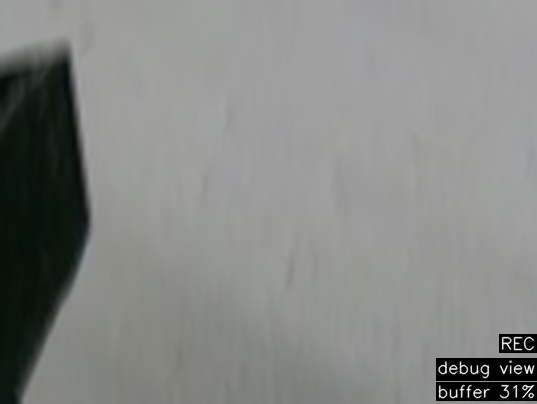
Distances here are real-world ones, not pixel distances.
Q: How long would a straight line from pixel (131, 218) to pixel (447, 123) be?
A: approx 0.08 metres
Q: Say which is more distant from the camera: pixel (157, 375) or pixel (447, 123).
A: Pixel (447, 123), I'd say.
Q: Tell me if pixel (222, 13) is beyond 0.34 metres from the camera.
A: no
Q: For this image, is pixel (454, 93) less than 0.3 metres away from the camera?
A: yes
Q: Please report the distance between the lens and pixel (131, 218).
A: The camera is 0.17 metres from pixel (131, 218).
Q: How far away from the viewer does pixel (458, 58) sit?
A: 0.20 metres, roughly.
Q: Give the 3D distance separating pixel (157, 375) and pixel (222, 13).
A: Roughly 0.10 metres in a straight line.
